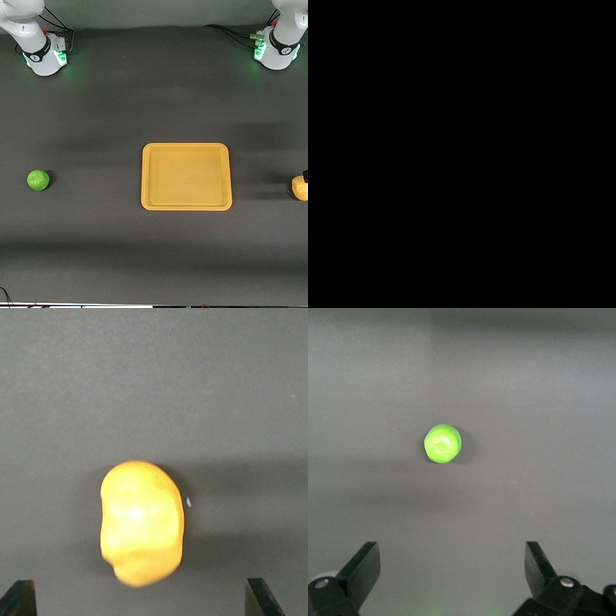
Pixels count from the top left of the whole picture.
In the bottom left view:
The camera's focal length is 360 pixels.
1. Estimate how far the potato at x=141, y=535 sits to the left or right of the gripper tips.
0.2 inches to the left
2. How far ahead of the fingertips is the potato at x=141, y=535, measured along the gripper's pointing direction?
approximately 3.5 inches
